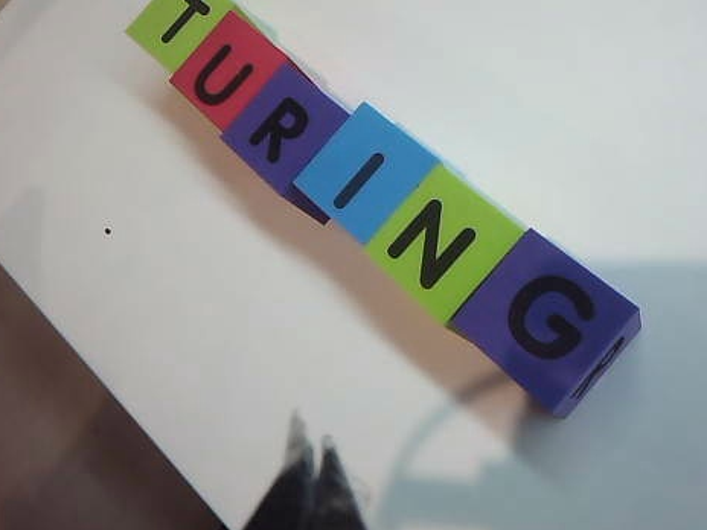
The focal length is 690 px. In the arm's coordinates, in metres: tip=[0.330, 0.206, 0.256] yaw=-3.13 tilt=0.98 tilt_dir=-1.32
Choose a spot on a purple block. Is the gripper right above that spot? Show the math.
Purple block: at (544, 316)
Spot straight below the gripper: (540, 473)
Gap right in the picture ≈ 0.013 m
Gap up in the picture ≈ 0.054 m
Picture right, in the arm's axes = (cos(yaw), sin(yaw)) = (cos(-3.13), sin(-3.13)) = (-1.000, -0.012)
Picture up, in the arm's axes = (-sin(yaw), cos(yaw)) = (0.012, -1.000)
Move = gap right × picture right + gap up × picture up = 0.013 × (-1.000, -0.012) + 0.054 × (0.012, -1.000) = (-0.012, -0.054) m
New position = tip + move = (0.330, 0.206) + (-0.012, -0.054) = (0.318, 0.152) m
Length of the move = √((-0.012)² + (-0.054)²) = 0.055 m
Lined up (within 0.02 m)? 0.055 ≥ 0.02, so no
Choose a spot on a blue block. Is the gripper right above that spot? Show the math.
Blue block: at (372, 163)
Spot straight below the gripper: (540, 473)
Gap right in the picture ≈ -0.058 m
Gap up in the picture ≈ 0.126 m
Picture right, in the arm's axes = (cos(yaw), sin(yaw)) = (cos(-3.13), sin(-3.13)) = (-1.000, -0.012)
Picture up, in the arm's axes = (-sin(yaw), cos(yaw)) = (0.012, -1.000)
Move = gap right × picture right + gap up × picture up = -0.058 × (-1.000, -0.012) + 0.126 × (0.012, -1.000) = (0.060, -0.125) m
New position = tip + move = (0.330, 0.206) + (0.060, -0.125) = (0.390, 0.081) m
Length of the move = √(0.060² + (-0.125)²) = 0.139 m
Lined up (within 0.02 m)? 0.139 ≥ 0.02, so no
